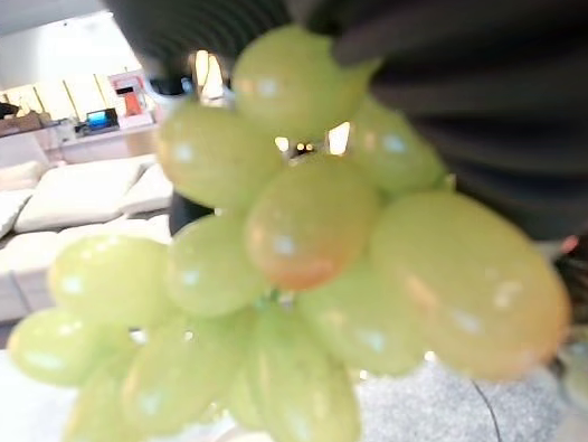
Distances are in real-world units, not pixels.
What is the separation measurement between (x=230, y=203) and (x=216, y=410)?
64 mm

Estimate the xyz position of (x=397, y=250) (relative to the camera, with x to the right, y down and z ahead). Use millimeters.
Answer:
(22, 6, 76)

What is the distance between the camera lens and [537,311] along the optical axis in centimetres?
6.4

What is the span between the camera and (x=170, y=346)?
9.1 cm

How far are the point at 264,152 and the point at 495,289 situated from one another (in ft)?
0.175

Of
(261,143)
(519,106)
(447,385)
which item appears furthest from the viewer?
(447,385)

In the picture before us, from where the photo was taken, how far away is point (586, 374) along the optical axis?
9.7cm

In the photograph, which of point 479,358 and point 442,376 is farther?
point 442,376

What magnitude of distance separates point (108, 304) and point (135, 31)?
6.2 centimetres

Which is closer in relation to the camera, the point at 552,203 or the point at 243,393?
the point at 552,203

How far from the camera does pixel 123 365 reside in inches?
3.62

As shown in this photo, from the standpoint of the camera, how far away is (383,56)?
63mm

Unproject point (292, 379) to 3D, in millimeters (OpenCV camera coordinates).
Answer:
(-1, 40, 86)

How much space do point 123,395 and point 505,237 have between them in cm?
9.4

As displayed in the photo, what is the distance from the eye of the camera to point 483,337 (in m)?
0.066

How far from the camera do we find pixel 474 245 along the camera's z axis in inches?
2.75

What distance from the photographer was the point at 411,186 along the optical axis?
8.4 cm

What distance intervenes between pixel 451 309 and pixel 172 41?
7.7cm

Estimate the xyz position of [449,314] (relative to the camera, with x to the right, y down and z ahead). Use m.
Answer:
(0.030, 0.018, 0.069)

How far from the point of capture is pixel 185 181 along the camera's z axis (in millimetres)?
81

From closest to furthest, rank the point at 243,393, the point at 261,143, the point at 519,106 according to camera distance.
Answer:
the point at 519,106 < the point at 261,143 < the point at 243,393

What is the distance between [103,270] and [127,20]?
54 mm

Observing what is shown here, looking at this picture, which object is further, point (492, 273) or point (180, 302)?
point (180, 302)
